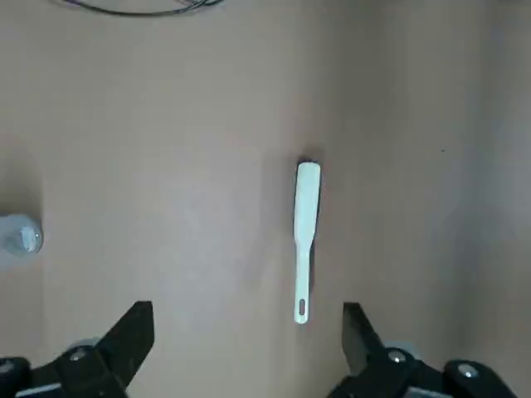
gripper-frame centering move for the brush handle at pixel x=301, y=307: Right 6.1 centimetres; down 17.3 centimetres
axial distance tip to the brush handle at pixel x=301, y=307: 37.0 centimetres
